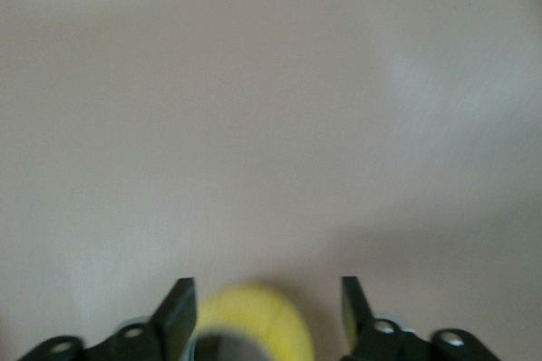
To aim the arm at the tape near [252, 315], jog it 1.4 cm left and 4.6 cm down.
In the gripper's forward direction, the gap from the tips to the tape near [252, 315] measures 5.8 cm.
